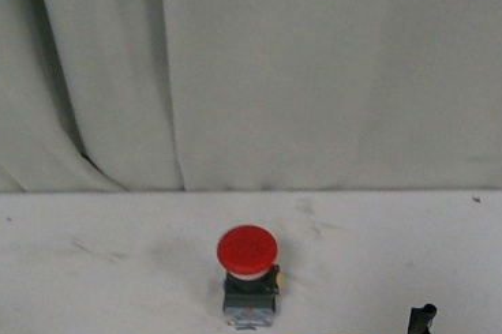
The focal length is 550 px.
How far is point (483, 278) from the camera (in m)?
0.415
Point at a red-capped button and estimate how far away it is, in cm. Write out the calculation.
Pixel: (247, 246)
Edge pixels: (217, 250), (277, 250)
Size in the image = 277 − 217 = 60 px
True size ≈ 3.8 cm
Depth = focal length × true size ÷ size in the image = 550 × 3.8 ÷ 60 = 34.8 cm
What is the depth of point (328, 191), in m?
0.473
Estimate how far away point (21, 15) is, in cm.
31.4
